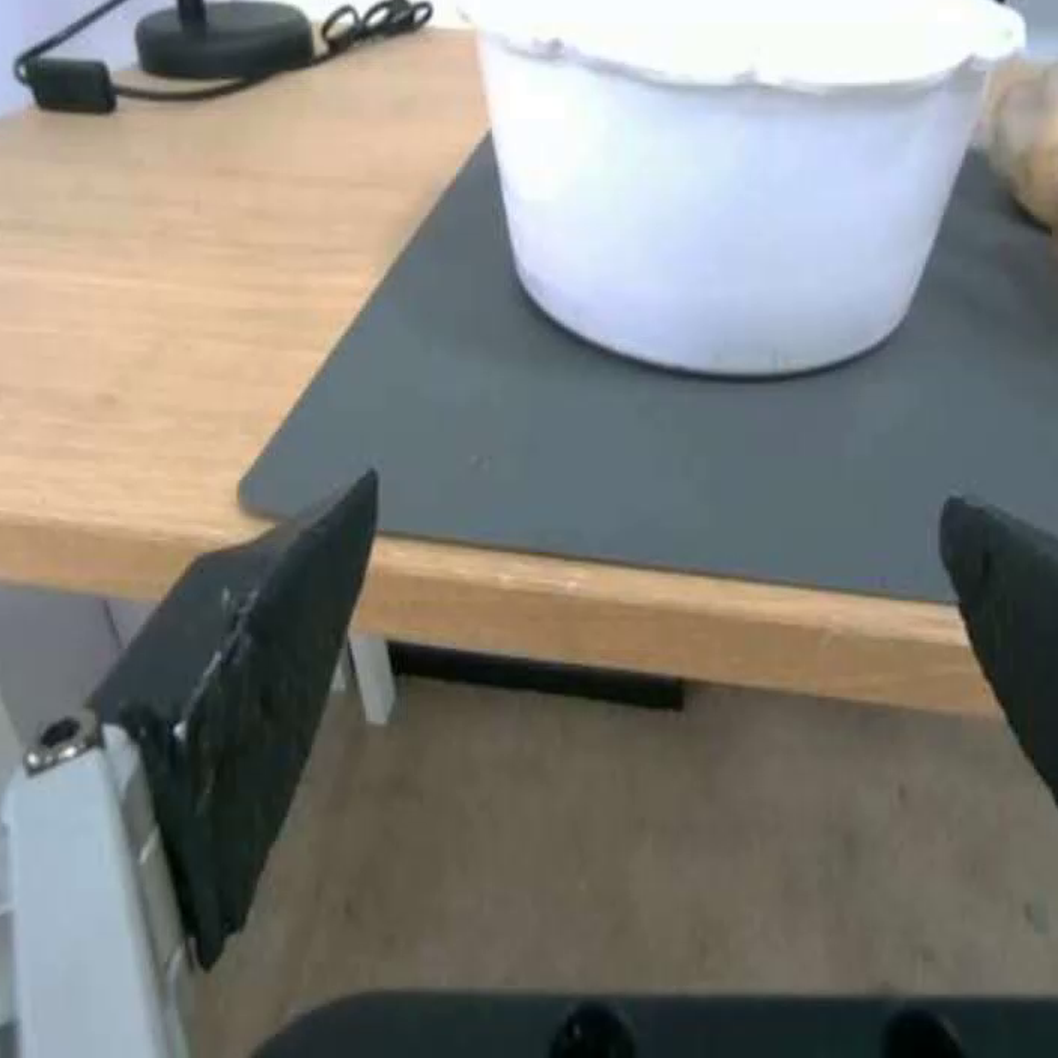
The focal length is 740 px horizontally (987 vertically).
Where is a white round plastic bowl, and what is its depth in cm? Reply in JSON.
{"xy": [729, 167], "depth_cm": 24.5}
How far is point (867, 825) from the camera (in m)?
1.058
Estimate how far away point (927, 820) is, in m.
1.067
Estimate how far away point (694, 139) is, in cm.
24.0
